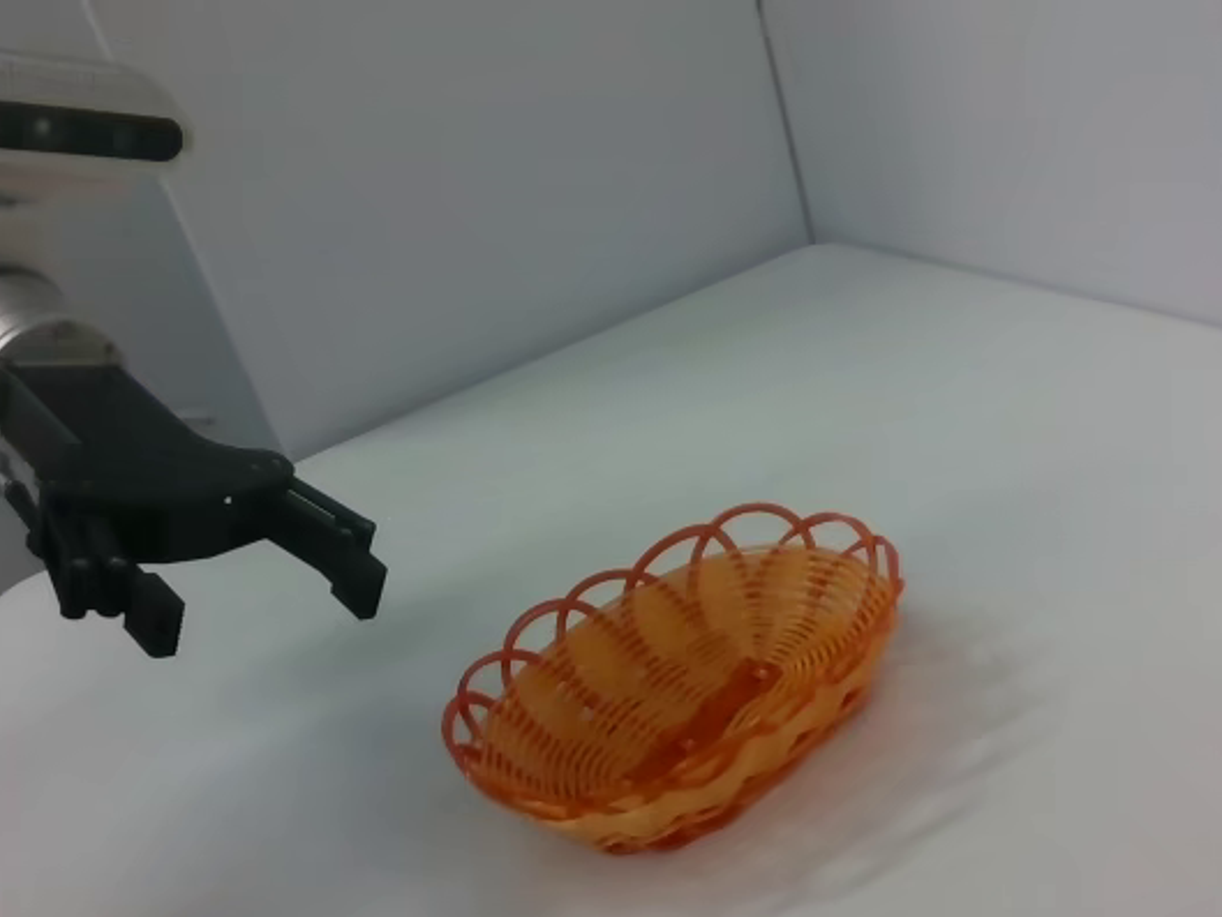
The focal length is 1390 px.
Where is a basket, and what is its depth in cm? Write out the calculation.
Pixel: (689, 696)
Opposite edges: (483, 794), (897, 573)
Span in the image = √((897 − 483)² + (794 − 573)²) = 469 px
Physical span ≈ 16.1 cm
Distance = focal length × physical span ÷ span in the image = 1390 × 16.1 ÷ 469 = 47.7 cm
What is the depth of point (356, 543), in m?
0.48
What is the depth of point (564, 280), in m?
0.93
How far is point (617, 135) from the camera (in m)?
0.91
